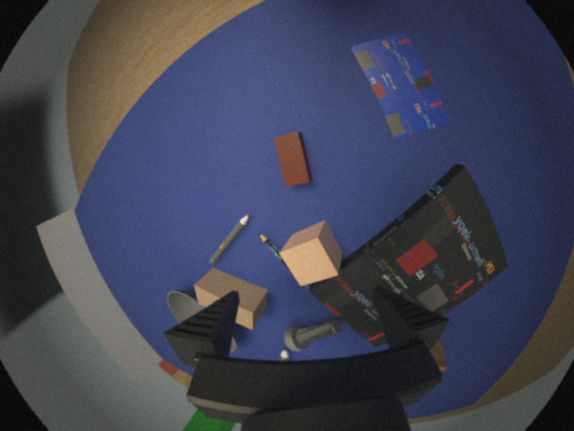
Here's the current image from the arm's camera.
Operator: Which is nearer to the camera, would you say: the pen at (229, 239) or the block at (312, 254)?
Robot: the block
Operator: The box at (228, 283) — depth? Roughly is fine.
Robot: about 23 centimetres
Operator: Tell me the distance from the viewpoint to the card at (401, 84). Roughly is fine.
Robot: about 12 centimetres
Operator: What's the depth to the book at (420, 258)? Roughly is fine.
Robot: about 14 centimetres
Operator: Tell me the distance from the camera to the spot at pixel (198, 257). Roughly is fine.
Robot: about 26 centimetres
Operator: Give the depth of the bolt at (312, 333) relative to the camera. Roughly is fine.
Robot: about 20 centimetres
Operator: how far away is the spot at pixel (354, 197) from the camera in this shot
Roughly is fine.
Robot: about 16 centimetres
